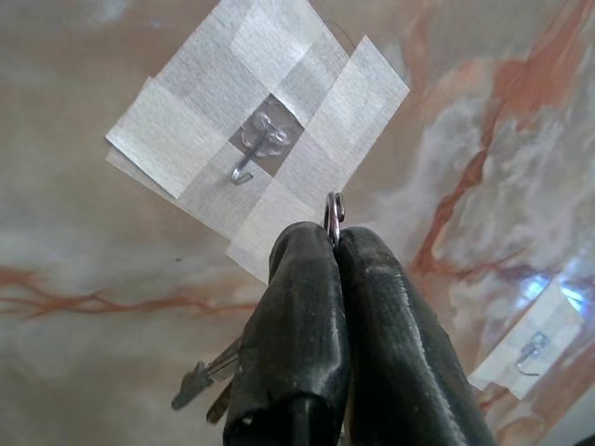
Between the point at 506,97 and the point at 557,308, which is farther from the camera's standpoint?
the point at 557,308

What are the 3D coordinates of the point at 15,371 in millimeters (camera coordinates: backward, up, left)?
(-163, -67, 122)

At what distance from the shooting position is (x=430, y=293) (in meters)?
0.259

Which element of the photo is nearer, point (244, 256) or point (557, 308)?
point (244, 256)

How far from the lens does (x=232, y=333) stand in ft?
0.667

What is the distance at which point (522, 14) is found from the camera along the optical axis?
0.648 feet

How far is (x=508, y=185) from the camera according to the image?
248 mm

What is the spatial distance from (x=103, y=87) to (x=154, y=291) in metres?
0.091

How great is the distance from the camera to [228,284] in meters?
0.189

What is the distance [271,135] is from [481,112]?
12.9cm

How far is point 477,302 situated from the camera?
29.0 centimetres

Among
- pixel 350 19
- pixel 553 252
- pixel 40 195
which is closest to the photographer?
pixel 40 195

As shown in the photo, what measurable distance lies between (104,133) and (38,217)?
0.042m

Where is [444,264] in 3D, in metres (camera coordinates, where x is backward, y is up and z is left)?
(-0.252, -0.031, -0.102)

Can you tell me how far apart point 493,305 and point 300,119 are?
23.8cm

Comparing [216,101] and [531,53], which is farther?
[531,53]

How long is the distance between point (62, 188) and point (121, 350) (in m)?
0.085

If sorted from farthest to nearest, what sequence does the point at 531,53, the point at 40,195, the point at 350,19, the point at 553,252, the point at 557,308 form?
the point at 557,308, the point at 553,252, the point at 531,53, the point at 350,19, the point at 40,195

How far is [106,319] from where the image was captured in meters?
0.170

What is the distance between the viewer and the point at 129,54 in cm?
13.3

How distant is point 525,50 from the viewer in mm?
208

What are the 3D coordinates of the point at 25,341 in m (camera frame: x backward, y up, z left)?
(-0.160, -0.053, 0.116)

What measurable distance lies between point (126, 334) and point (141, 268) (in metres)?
0.036
